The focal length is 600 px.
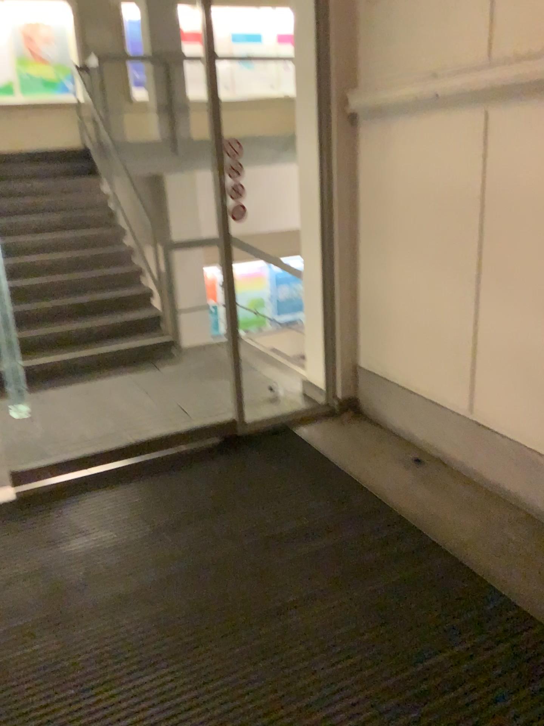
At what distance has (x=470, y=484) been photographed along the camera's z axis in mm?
2924

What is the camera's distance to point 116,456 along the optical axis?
345 centimetres

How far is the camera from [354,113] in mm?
3270

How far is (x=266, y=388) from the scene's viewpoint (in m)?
4.19

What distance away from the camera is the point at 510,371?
8.56 ft

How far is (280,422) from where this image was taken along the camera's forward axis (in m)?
3.74

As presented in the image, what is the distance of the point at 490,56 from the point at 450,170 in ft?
1.60

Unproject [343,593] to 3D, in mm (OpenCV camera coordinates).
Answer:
(267, 882, 2236)

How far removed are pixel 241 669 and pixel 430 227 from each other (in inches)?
81.7

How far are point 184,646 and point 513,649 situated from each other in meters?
1.07

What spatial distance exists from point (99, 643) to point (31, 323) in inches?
134

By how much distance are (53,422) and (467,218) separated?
2.74m

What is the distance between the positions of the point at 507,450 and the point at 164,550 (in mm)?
1578

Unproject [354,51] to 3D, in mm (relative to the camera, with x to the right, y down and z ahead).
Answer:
(438, -1595, 3162)

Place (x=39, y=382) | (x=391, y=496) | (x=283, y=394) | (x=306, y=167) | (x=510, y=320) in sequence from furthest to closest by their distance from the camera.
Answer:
(x=39, y=382) > (x=283, y=394) > (x=306, y=167) > (x=391, y=496) > (x=510, y=320)

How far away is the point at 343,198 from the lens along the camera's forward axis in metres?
3.42

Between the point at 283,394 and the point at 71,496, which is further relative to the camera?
the point at 283,394

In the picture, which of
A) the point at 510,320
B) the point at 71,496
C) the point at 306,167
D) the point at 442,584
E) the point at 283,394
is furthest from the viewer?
the point at 283,394

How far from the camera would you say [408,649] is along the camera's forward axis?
195 cm

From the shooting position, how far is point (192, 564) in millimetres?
2463

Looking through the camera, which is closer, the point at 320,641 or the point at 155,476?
the point at 320,641

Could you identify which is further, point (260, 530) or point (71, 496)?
point (71, 496)

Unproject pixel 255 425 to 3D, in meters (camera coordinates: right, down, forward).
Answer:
(-0.10, 0.43, 3.69)
